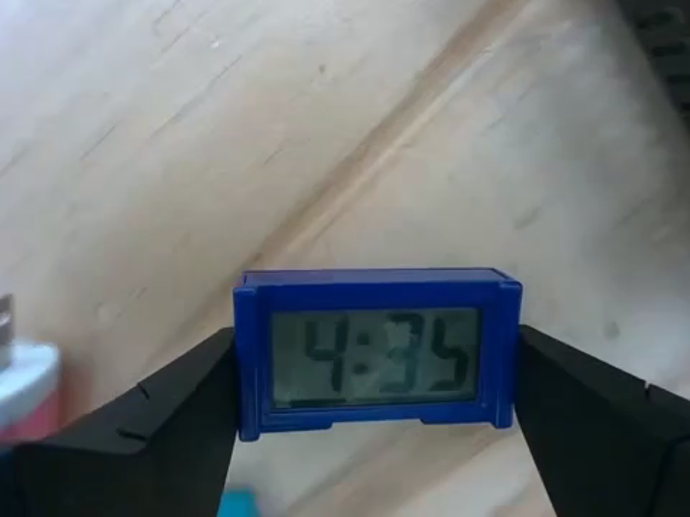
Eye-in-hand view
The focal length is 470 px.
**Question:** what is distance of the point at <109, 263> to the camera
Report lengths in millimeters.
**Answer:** ~109 mm

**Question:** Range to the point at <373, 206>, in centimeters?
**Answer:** ~11.1 cm

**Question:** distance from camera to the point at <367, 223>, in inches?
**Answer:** ~4.4 in

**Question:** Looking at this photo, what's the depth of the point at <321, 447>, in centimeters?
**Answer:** ~12.4 cm

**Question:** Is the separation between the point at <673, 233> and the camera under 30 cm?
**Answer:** yes

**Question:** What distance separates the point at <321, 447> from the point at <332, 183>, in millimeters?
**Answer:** ~70 mm

